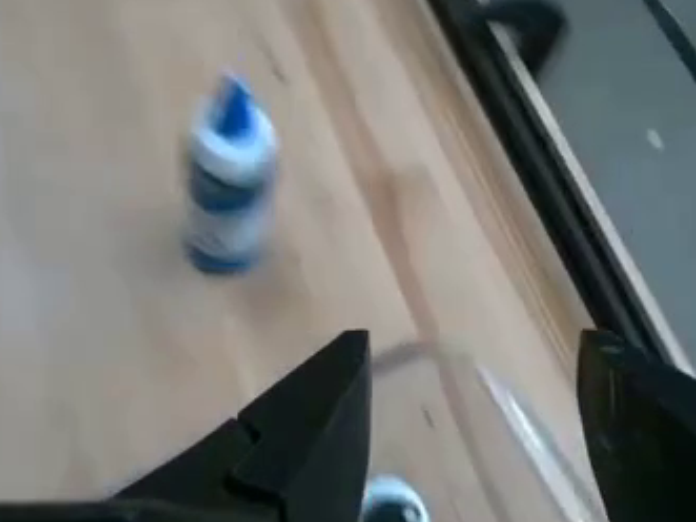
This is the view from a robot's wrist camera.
Question: What's the distance to the spot at pixel [354, 375] from the camera position? I need it in millimetres.
Answer: 89 mm

Question: What's the distance to the spot at pixel [499, 386] from the camera position? I need it in millimetres.
Answer: 327 mm

Question: What's the distance to the spot at pixel [89, 314] from the camera position? I need it in millimetres.
Answer: 304 mm

Question: What's the distance to the spot at pixel [110, 384] from the camera position? I need it in millimetres.
Answer: 293 mm

Question: What's the distance to the spot at pixel [636, 95] from the camera position? I need it in millimetres.
Answer: 1695 mm

